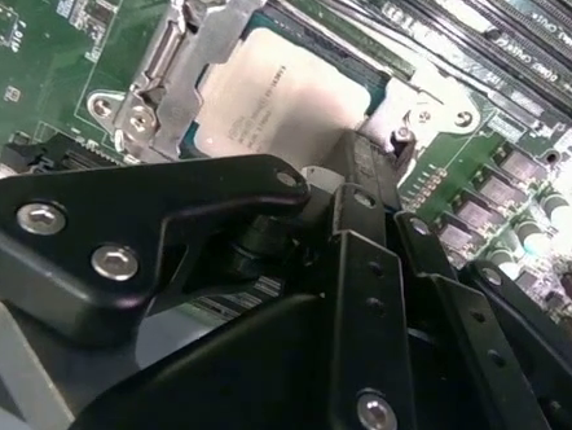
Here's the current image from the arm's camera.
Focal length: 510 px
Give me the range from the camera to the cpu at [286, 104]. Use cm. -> Approximately 14.6 centimetres.
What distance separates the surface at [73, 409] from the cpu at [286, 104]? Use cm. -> It's about 10.1 centimetres.
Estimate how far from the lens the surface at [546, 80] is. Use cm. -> The depth is 14.2 centimetres.
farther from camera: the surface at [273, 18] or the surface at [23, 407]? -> The surface at [273, 18] is further.
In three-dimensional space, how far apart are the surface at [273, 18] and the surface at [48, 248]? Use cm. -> About 9.1 centimetres apart.
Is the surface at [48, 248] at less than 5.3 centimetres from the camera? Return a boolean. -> false
